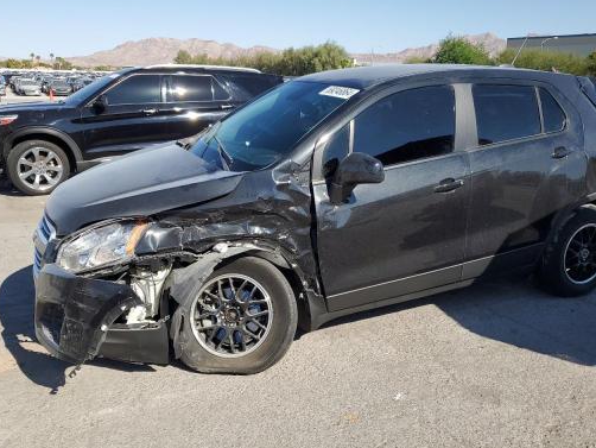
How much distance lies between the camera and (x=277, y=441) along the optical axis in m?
2.98

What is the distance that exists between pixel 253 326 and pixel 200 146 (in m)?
1.65

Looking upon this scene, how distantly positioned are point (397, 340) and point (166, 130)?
6.00 meters

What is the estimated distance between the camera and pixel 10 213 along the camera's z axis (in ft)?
25.4

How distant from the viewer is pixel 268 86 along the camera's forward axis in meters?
9.61

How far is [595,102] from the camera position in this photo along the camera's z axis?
490cm

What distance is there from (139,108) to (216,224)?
19.7 ft

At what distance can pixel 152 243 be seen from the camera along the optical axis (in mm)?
3366

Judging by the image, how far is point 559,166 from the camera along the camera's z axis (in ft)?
14.8

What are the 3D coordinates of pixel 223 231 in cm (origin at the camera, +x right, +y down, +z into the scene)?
(-44, 4, 349)

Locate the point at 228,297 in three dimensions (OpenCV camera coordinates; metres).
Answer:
(-0.42, 0.44, 3.54)

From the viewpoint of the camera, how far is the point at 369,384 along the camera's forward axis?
3.51 m

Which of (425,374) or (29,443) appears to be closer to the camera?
(29,443)

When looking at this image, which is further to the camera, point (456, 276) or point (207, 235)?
point (456, 276)

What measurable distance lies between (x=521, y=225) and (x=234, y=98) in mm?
5950

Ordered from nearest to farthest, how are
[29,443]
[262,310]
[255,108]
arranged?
[29,443], [262,310], [255,108]

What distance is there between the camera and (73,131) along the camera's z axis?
8655mm

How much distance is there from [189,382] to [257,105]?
2.34 metres

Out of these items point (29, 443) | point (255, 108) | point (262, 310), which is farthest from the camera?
point (255, 108)

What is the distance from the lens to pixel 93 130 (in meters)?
8.72

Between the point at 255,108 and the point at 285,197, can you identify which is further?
the point at 255,108

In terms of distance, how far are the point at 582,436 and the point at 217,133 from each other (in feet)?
10.7

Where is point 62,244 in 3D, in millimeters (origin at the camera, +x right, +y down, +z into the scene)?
(-1374, 118, 3454)
